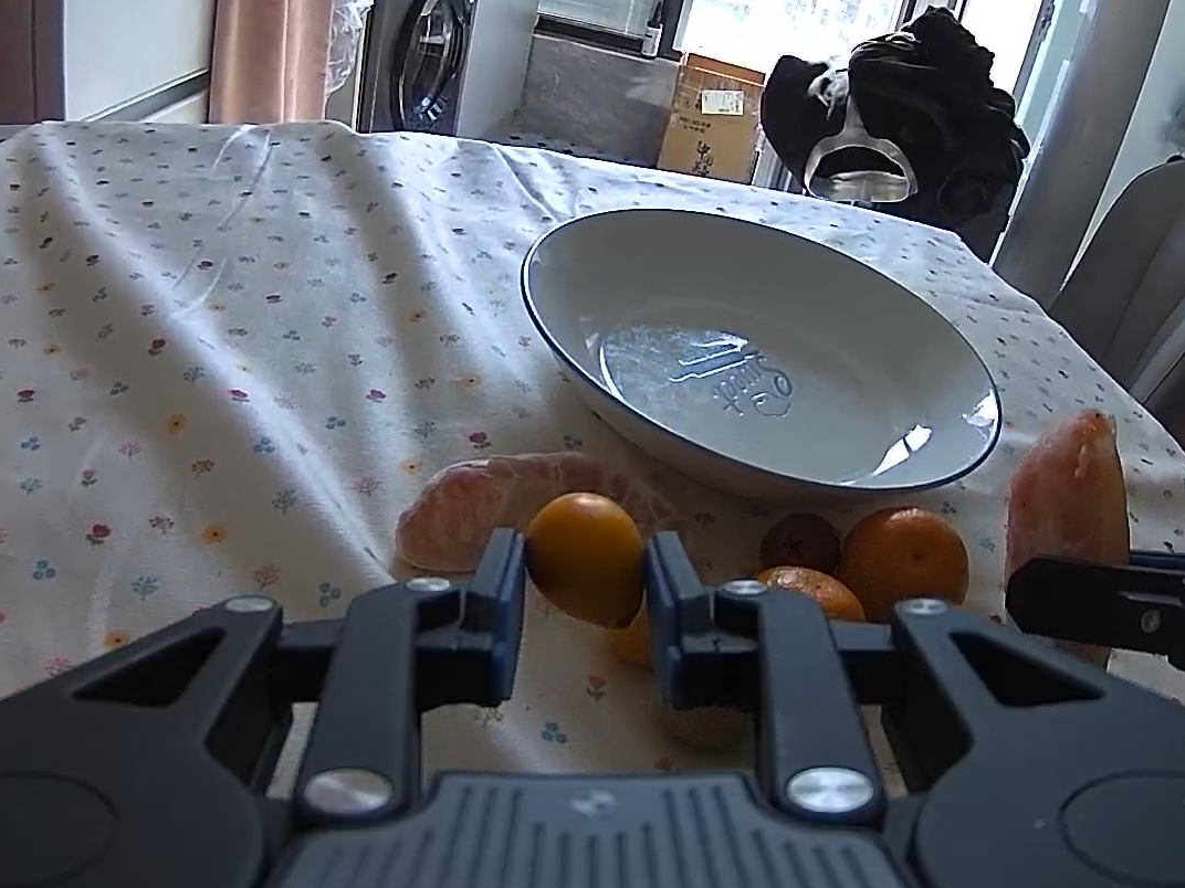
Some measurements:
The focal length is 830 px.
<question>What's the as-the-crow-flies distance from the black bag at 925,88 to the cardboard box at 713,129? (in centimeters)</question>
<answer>Approximately 134.4 cm.</answer>
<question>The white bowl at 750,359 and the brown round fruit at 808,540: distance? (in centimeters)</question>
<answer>Approximately 12.6 cm.</answer>
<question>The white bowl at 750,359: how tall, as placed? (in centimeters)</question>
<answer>Approximately 3.7 cm.</answer>
